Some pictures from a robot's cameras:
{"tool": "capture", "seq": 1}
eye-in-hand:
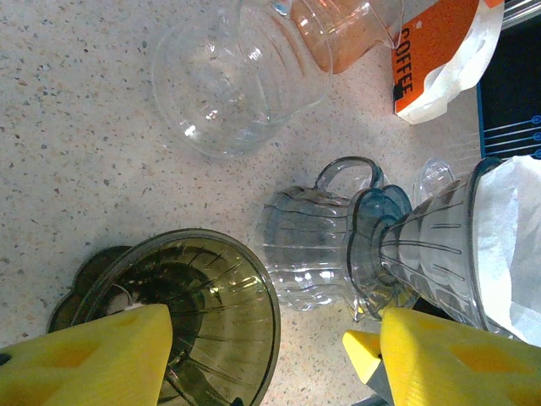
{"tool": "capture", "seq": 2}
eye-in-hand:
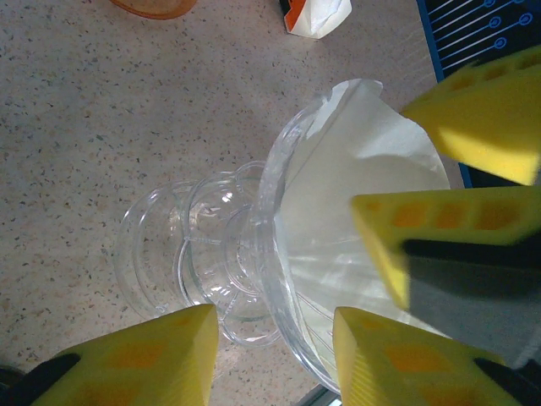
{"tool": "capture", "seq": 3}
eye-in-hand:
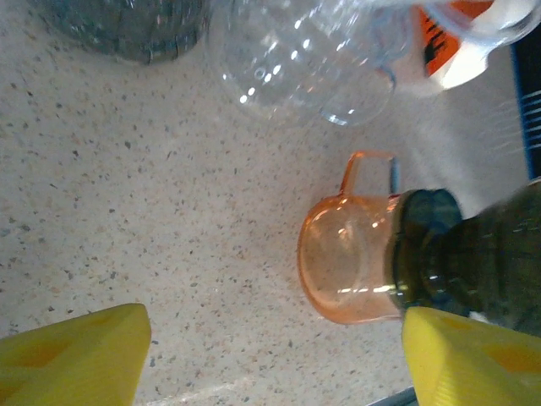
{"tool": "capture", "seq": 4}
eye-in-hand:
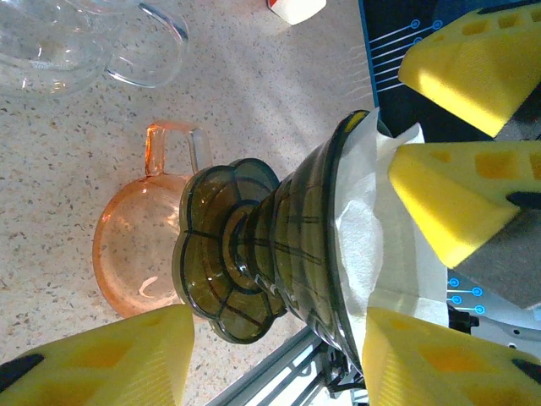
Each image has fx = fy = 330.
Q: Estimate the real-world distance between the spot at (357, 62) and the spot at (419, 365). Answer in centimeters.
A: 65.5 centimetres
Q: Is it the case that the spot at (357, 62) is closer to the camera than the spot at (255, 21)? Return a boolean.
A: False
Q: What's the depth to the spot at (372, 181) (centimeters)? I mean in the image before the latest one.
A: 32.7 centimetres
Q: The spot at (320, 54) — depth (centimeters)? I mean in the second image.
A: 39.5 centimetres
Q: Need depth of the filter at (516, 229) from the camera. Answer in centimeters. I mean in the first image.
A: 14.1 centimetres
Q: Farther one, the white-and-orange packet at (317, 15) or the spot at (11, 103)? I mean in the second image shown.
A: The white-and-orange packet at (317, 15)
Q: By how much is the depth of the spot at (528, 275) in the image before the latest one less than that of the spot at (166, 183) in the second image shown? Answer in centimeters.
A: 12.1 centimetres
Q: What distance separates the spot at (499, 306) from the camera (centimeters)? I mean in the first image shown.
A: 14.3 centimetres
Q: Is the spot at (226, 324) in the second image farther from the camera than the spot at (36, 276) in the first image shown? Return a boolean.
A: True
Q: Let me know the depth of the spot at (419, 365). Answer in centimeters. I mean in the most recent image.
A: 6.0 centimetres
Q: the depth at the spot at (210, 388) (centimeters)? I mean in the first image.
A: 17.9 centimetres
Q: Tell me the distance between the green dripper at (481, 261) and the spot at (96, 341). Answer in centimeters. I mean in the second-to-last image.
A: 16.4 centimetres
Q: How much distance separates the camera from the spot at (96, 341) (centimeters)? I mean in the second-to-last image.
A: 6.8 centimetres
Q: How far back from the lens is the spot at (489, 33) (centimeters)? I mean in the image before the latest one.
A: 17.6 centimetres
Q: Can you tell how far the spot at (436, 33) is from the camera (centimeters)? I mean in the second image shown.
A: 62.4 centimetres
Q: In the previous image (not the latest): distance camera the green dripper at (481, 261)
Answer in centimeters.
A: 15.7 centimetres
